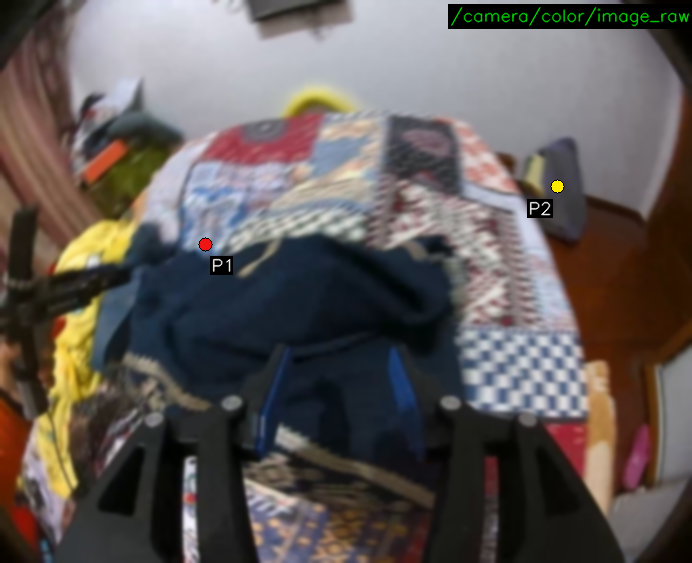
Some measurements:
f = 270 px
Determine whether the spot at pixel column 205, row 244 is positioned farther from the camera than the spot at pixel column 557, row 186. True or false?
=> False
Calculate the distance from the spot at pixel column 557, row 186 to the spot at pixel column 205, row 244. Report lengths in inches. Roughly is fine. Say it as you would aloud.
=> Fifty-two inches
